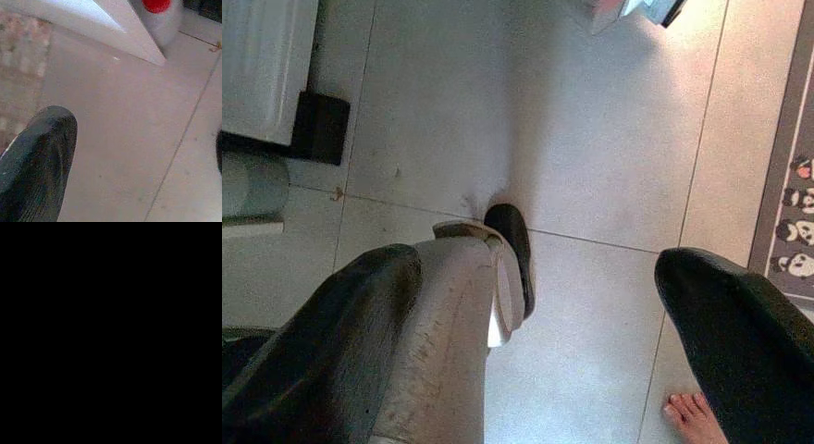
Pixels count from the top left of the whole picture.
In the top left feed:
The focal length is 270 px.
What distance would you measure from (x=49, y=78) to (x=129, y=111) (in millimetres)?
227

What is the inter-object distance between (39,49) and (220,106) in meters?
0.454

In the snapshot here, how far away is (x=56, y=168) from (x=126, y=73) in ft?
1.906

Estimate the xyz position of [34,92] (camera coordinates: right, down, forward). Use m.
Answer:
(-0.188, -0.045, 0.708)

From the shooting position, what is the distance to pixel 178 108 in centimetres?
62.5

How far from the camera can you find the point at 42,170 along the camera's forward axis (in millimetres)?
71

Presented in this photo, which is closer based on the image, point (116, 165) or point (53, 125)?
point (53, 125)

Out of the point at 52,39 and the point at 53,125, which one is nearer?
the point at 53,125

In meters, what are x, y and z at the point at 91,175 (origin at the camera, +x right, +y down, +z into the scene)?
(-0.047, 0.164, 0.699)

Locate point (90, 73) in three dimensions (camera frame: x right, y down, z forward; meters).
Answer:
(-0.049, -0.092, 0.679)

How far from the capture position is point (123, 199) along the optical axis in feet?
2.234

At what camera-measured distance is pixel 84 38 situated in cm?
67.7

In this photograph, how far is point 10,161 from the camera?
0.227 feet

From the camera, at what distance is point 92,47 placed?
67.2 cm

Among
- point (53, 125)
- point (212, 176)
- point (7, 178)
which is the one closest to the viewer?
point (7, 178)

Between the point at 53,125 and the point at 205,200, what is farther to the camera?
the point at 205,200

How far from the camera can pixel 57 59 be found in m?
0.705

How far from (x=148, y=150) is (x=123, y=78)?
183 mm

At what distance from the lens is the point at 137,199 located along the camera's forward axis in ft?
2.203

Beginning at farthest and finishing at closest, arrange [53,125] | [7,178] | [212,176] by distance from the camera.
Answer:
[212,176], [53,125], [7,178]

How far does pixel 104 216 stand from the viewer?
27.49 inches

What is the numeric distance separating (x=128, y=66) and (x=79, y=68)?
125 mm

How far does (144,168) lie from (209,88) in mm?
245
